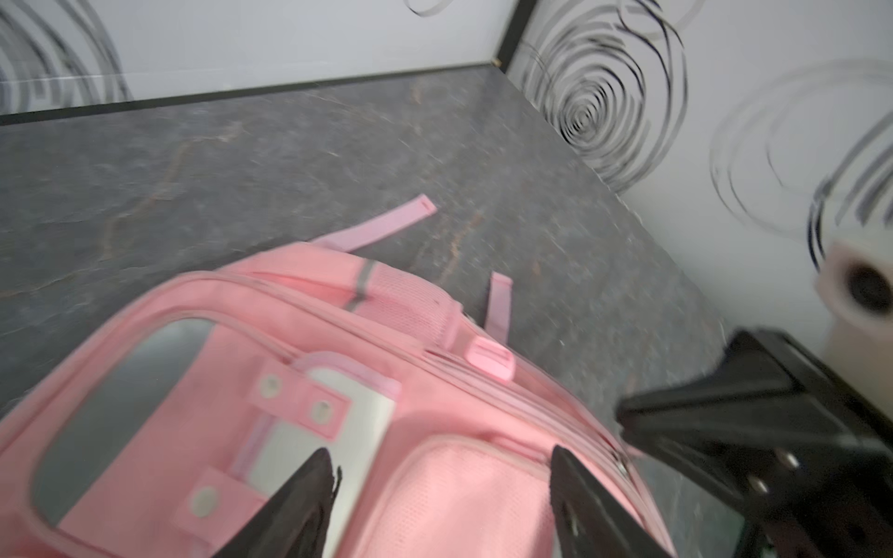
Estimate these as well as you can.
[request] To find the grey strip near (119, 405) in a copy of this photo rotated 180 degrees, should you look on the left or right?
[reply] Right
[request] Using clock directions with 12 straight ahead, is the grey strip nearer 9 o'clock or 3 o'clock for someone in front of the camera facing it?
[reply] 3 o'clock
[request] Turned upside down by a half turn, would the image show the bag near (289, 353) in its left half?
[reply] No
